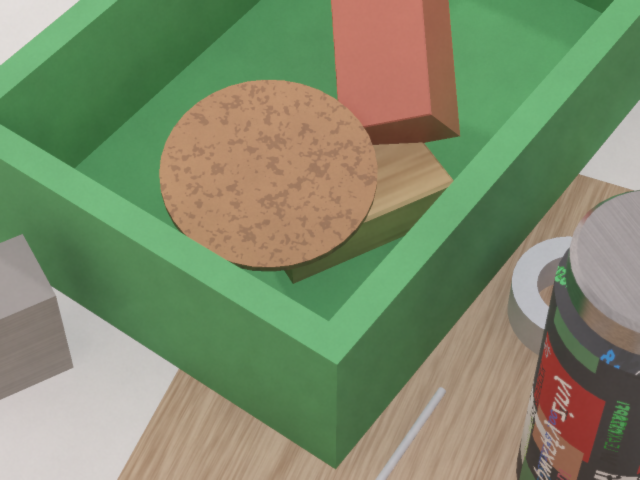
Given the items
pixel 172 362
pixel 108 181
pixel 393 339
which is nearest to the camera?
pixel 393 339

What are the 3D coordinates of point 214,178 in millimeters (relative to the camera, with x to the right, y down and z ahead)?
(-43, -25, 598)

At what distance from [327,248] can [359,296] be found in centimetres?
5.6

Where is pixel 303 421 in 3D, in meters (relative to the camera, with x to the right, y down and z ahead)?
(-0.006, 0.070, 0.561)

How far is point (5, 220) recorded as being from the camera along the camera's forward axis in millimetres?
611

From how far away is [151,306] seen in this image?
22.75 inches

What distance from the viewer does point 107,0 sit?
0.630m

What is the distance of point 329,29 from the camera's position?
0.721 m

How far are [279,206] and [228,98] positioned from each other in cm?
5.7

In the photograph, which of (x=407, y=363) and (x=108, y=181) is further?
(x=108, y=181)

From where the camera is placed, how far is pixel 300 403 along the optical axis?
553 millimetres

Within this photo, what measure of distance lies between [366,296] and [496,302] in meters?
0.108

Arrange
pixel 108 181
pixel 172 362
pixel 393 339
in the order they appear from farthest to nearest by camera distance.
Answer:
pixel 108 181
pixel 172 362
pixel 393 339

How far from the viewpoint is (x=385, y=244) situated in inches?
25.12

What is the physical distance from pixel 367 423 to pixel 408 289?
6.8 cm

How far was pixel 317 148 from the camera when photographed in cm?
60.6

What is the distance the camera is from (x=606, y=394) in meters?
0.466

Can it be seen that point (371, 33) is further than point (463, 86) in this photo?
No

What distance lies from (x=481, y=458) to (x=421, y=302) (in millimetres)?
69

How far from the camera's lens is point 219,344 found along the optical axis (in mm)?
562

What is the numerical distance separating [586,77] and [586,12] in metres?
0.137

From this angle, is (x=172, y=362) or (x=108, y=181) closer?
(x=172, y=362)

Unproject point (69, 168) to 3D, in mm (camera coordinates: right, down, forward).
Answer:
(-98, -28, 570)
